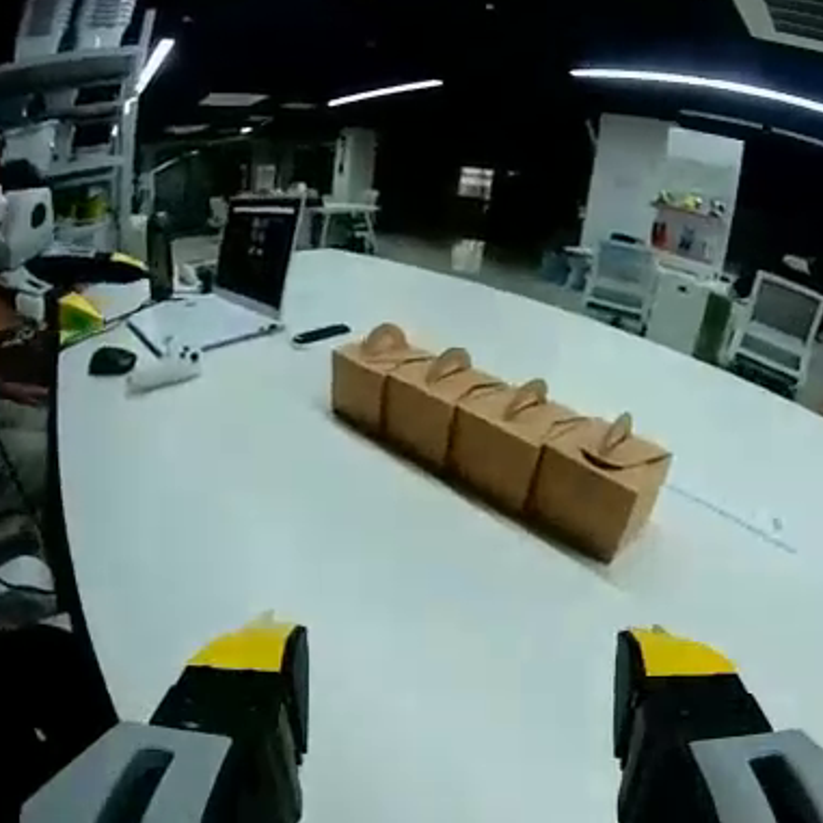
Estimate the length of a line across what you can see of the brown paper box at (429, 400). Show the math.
Actual size ~ 12.9 cm
Endpoints: (398, 446), (466, 350)
Size in the image = sqrt((466 - 398)**2 + (446 - 350)**2) = 118 px
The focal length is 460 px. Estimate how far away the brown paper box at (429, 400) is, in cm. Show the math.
Distance from the camera = focal length * actual size / size in the image = 460 * 12.9 / 118 = 50.3 cm
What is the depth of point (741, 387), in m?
0.864
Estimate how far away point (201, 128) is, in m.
4.288
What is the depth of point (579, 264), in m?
3.707
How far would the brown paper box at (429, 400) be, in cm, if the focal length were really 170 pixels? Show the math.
Distance from the camera = focal length * actual size / size in the image = 170 * 12.9 / 118 = 18.6 cm
